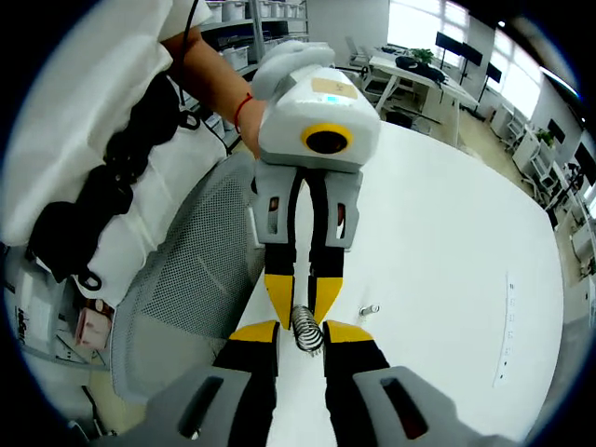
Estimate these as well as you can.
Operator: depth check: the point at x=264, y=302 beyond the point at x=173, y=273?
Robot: yes
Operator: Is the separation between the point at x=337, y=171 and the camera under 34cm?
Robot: yes
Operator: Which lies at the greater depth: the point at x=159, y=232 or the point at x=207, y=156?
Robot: the point at x=207, y=156
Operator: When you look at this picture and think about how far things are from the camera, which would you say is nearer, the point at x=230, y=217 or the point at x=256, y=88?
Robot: the point at x=256, y=88
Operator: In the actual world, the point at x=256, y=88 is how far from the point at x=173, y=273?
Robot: roughly 26.9cm
